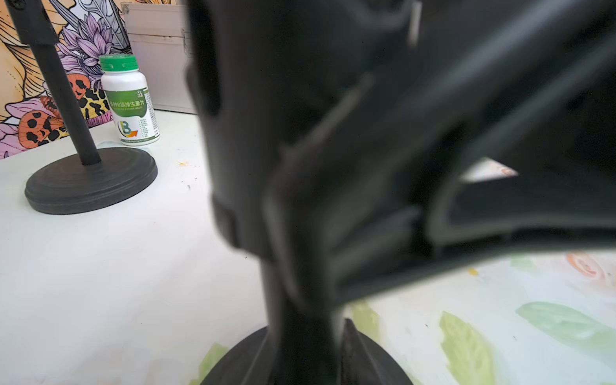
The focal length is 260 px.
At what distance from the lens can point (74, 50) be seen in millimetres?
440

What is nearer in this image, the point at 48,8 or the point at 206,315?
the point at 206,315

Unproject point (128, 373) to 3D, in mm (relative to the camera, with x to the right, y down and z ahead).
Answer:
(-96, 91, 146)

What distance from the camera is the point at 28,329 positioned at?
6.55 inches

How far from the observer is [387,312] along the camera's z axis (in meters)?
0.174

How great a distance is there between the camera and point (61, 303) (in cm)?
18.1

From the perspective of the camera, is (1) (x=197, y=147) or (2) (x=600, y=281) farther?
(1) (x=197, y=147)

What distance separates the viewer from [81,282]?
195mm

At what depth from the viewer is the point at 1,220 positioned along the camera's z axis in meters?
0.250

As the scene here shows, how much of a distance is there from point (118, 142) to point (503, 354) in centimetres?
49.1

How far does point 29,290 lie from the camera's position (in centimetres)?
18.9

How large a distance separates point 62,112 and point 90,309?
7.68 inches

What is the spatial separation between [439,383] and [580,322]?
11.2cm

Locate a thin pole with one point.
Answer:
(304, 346)

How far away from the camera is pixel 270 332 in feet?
0.215

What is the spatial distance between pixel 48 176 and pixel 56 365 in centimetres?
21.4

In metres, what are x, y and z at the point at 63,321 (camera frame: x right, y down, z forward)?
(-0.153, 0.076, 0.171)

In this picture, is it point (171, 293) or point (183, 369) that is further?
point (171, 293)
